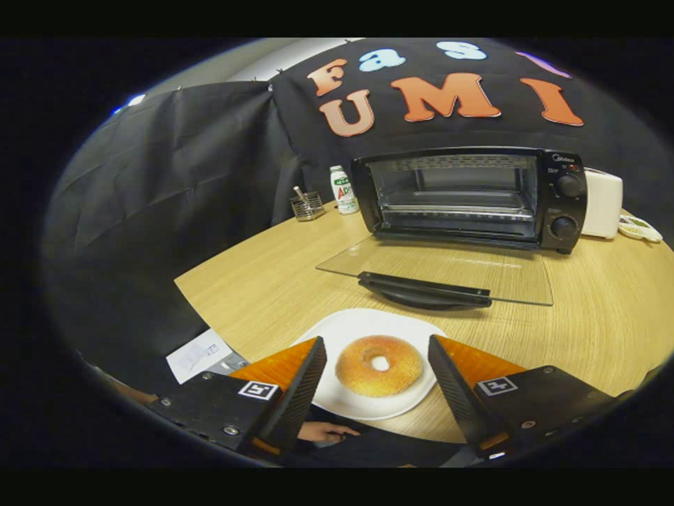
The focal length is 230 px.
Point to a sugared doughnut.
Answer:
(379,365)

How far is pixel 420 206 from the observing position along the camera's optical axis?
1.136 ft

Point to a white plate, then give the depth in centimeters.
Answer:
(354, 330), 22.3 centimeters

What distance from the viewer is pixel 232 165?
3.058ft

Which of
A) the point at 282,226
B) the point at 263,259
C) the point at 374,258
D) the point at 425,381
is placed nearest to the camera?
the point at 425,381

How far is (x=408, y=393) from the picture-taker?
13.8 cm

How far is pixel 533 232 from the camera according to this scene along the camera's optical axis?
23.0cm

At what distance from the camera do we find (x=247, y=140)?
96.4cm

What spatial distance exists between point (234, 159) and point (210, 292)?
807mm

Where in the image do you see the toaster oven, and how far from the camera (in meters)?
(470, 197), 0.368 meters

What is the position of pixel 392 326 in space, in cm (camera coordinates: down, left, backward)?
(8.3, -5.3, -21.1)

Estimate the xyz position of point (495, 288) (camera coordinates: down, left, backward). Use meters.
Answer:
(0.046, -0.179, -0.214)

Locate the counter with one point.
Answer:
[572, 316]

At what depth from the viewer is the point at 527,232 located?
0.237 meters

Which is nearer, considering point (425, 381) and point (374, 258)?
point (425, 381)

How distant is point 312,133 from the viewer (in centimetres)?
104.6

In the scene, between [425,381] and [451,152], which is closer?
[425,381]

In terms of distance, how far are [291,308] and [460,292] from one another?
22.1 cm

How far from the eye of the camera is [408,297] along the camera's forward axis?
0.719 feet

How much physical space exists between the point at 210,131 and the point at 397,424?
4.047 feet

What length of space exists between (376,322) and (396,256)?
165 mm
